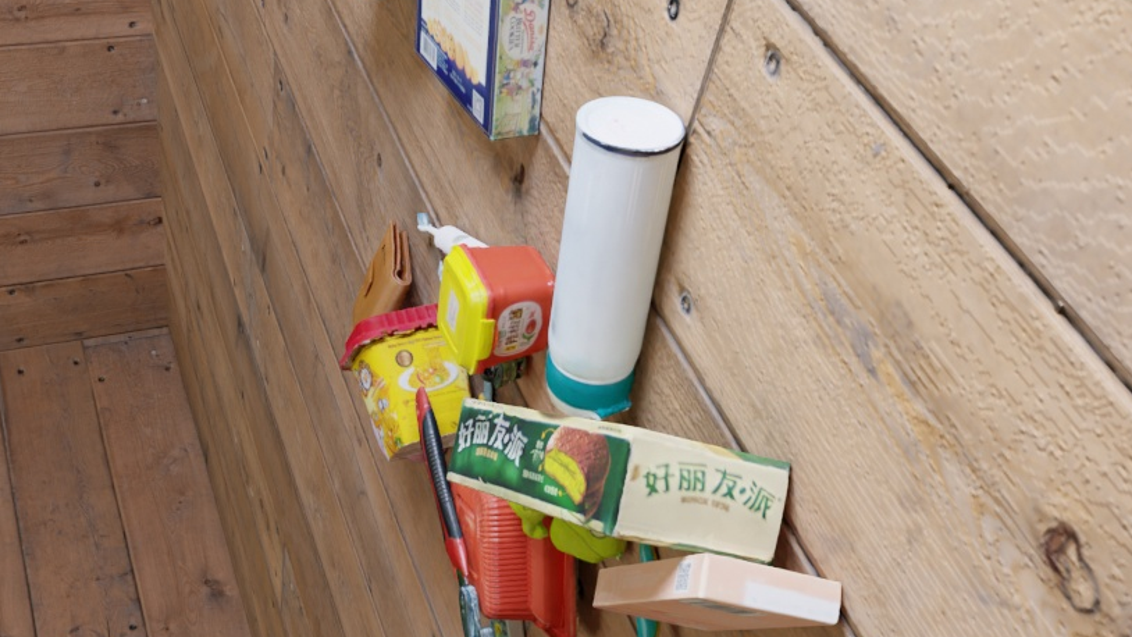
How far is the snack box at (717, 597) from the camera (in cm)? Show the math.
Edge pixels: (598, 572), (841, 613)
Actual size ≈ 14.5 cm
Size in the image = √((841 − 598)² + (613 − 572)²) = 246 px
Focal length ≈ 1280 px
Depth = focal length × actual size / size in the image = 1280 × 14.5 / 246 = 75.4 cm
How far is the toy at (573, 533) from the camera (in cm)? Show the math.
Edge pixels: (510, 507), (624, 549)
Actual size ≈ 9.2 cm
Size in the image = √((624 − 510)² + (549 − 507)²) = 121 px
Depth = focal length × actual size / size in the image = 1280 × 9.2 / 121 = 97.3 cm
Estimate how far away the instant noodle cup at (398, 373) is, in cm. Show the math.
Edge pixels: (383, 313), (448, 448)
Actual size ≈ 14.3 cm
Size in the image = √((448 − 383)² + (448 − 313)²) = 150 px
Depth = focal length × actual size / size in the image = 1280 × 14.3 / 150 = 122.0 cm
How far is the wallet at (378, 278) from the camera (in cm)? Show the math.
Edge pixels: (394, 221), (354, 323)
Actual size ≈ 11.7 cm
Size in the image = √((394 − 354)² + (323 − 221)²) = 110 px
Depth = focal length × actual size / size in the image = 1280 × 11.7 / 110 = 136.1 cm
